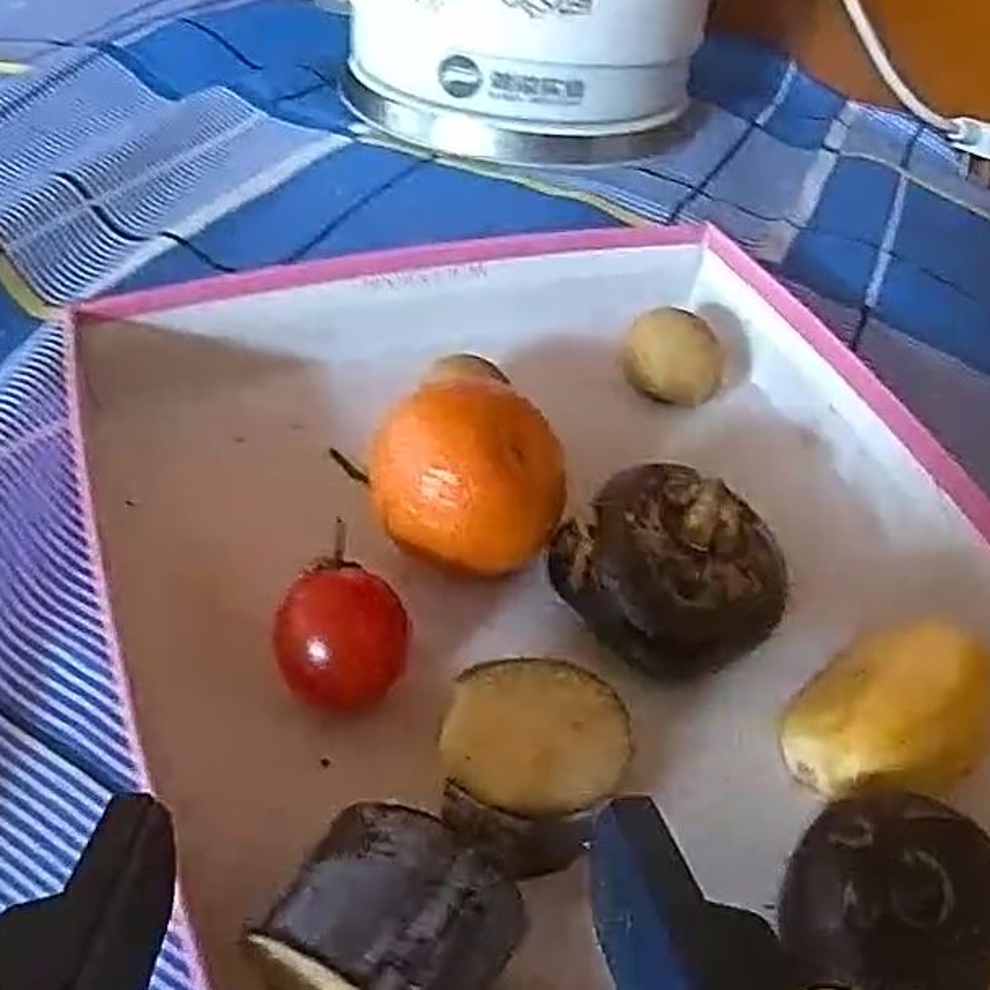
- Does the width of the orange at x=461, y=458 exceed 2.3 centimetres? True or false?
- True.
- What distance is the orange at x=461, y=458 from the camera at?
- 19.0 centimetres.
